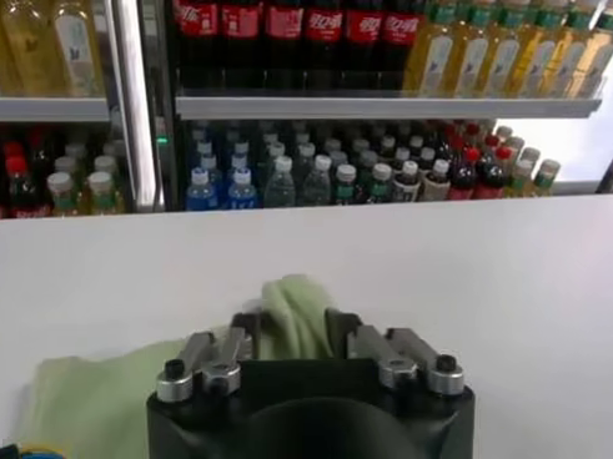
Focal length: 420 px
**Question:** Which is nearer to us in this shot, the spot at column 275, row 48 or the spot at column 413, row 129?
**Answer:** the spot at column 275, row 48

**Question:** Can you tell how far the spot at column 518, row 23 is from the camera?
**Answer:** around 74 centimeters

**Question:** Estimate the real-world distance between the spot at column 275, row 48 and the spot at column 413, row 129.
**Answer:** around 37 centimeters

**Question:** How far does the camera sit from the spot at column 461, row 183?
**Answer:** around 77 centimeters

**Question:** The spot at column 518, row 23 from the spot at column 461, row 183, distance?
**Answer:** around 30 centimeters

